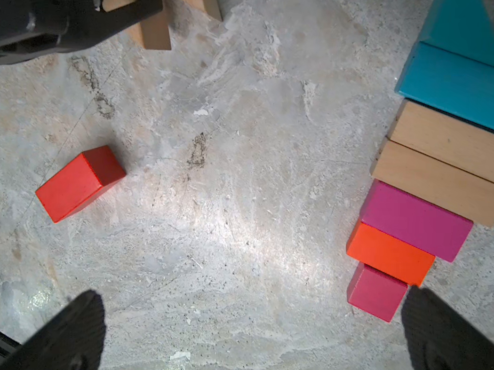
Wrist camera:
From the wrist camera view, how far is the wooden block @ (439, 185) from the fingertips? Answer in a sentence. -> It's 157 mm.
